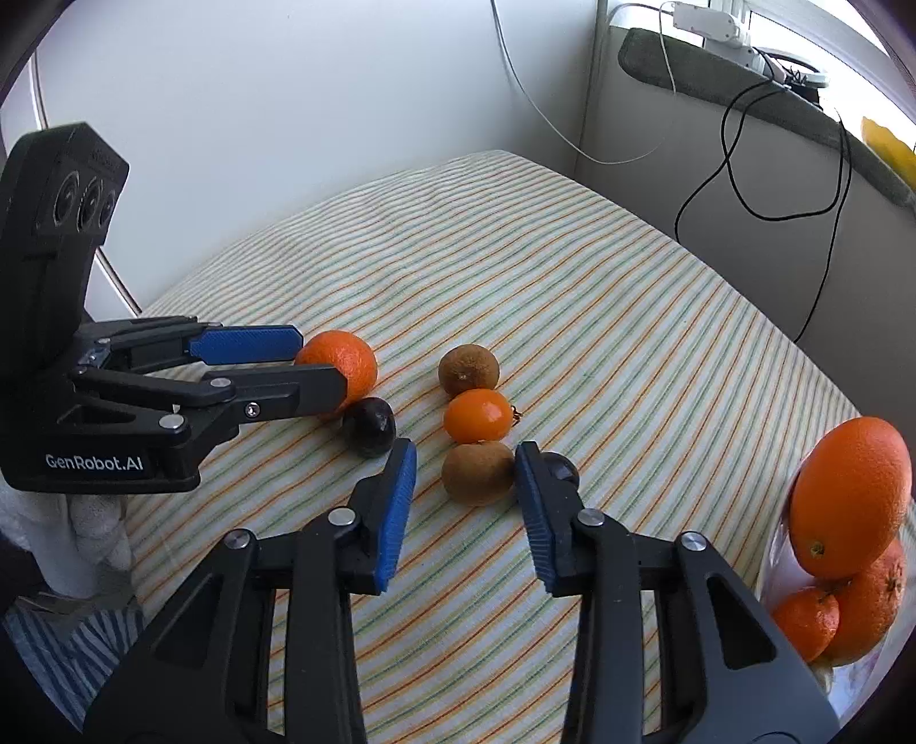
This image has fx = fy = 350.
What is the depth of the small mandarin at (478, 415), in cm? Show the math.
Actual span ≈ 2.8 cm
Edge pixels: (443, 420), (512, 412)
Apparent span = √((512 - 443)² + (420 - 412)²) = 69 px
Depth = focal length × actual span / apparent span = 350 × 2.8 / 69 = 14.2 cm
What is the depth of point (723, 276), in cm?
36.8
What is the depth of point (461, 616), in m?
0.10
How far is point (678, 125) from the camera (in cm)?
30.4
